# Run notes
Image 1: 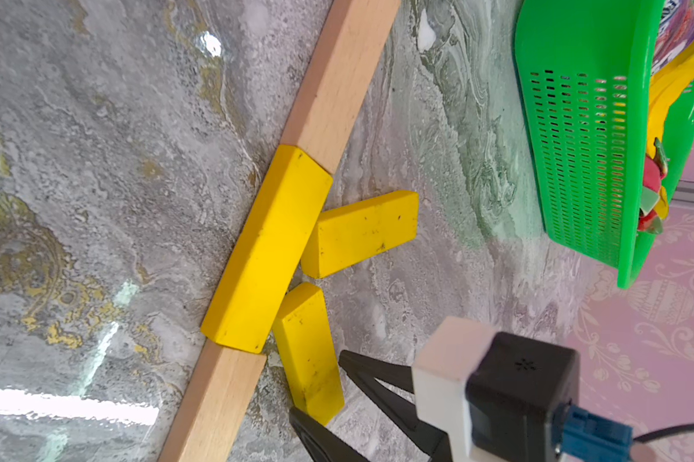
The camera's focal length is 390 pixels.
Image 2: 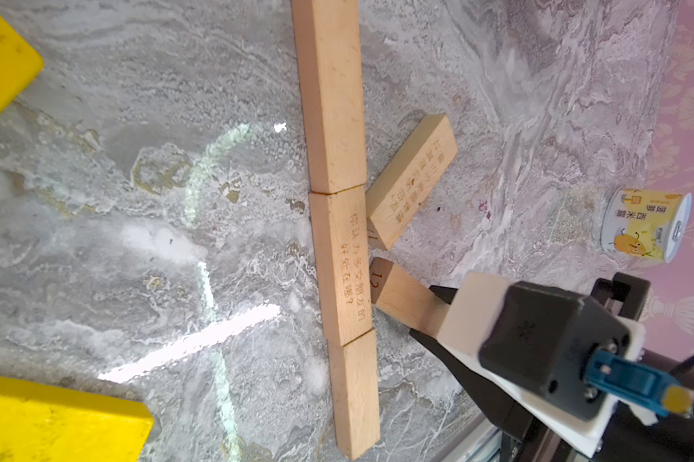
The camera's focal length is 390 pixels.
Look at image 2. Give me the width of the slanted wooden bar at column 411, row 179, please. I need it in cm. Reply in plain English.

Close to 3cm.

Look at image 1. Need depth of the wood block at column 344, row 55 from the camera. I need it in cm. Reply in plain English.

I'd say 18cm.

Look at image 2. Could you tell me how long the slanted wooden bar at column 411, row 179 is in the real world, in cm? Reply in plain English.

Probably 8cm.

